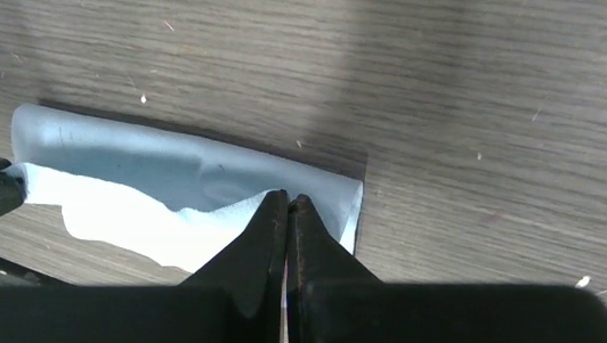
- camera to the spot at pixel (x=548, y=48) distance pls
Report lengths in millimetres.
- approx. 121mm
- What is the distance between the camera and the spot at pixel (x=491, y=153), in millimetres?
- approx. 142mm
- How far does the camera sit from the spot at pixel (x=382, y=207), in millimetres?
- approx. 166mm
